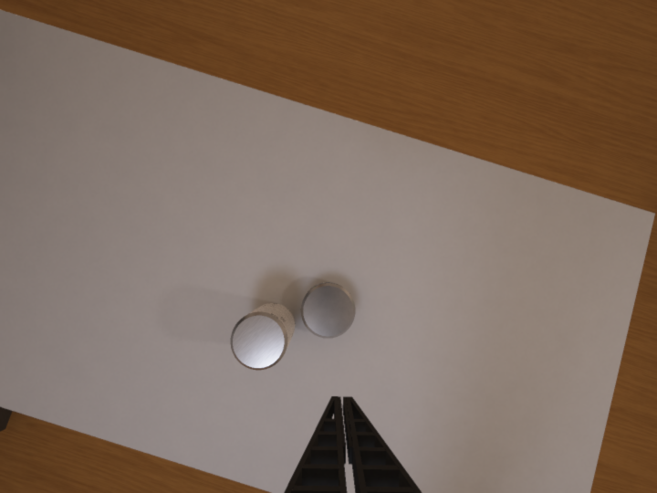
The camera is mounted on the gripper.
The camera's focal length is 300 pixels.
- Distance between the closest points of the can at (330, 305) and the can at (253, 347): 1.5 centimetres
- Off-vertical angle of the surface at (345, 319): 89°
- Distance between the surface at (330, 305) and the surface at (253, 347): 13.3 centimetres
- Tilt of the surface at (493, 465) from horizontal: 0°
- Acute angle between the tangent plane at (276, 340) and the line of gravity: 90°
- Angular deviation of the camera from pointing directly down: 4°
